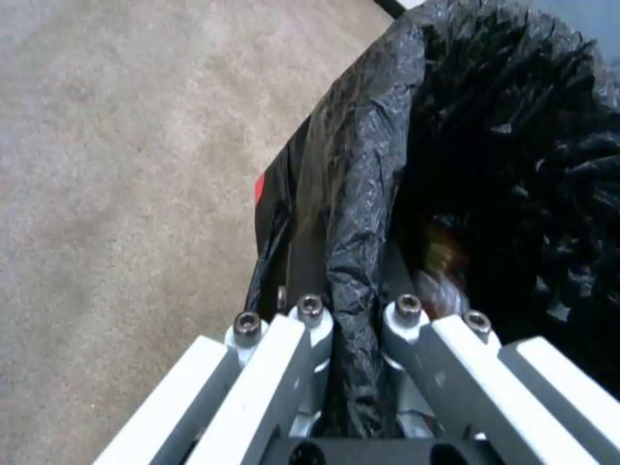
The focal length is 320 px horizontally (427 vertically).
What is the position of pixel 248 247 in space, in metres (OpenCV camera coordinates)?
(-0.098, 0.019, 0.500)

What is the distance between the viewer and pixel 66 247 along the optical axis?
370mm

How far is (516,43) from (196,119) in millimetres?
506

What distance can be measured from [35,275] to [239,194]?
278mm

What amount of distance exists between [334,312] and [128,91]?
1.792 ft

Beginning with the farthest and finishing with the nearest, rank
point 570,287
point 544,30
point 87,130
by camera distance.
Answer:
point 87,130
point 570,287
point 544,30

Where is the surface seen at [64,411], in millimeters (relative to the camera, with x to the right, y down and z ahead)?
(-246, 135, 310)

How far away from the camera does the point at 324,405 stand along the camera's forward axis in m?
0.095

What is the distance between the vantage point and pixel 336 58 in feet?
3.016

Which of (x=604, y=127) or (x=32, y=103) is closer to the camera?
(x=604, y=127)

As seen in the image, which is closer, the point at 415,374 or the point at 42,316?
the point at 415,374

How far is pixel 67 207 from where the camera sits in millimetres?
389

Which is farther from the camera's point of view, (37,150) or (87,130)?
(87,130)

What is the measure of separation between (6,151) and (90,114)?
106mm

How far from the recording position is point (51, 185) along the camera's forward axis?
0.391m

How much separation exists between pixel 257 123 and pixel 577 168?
1.763 ft

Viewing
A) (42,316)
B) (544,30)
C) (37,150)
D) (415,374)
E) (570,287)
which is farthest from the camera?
(37,150)

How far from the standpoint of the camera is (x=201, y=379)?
0.071 metres

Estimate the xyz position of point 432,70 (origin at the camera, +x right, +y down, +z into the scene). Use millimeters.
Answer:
(58, -57, 149)

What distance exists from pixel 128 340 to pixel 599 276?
42.9cm

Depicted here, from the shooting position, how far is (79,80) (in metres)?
0.471

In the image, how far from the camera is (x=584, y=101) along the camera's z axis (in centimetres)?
17.0

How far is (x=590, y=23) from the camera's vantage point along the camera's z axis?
44.22 inches
